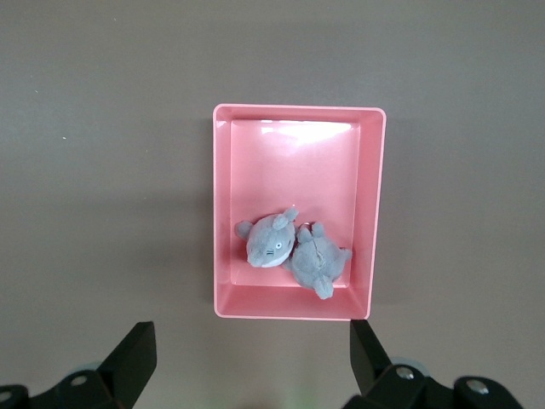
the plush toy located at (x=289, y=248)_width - 8.1cm
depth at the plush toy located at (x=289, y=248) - 53.3cm
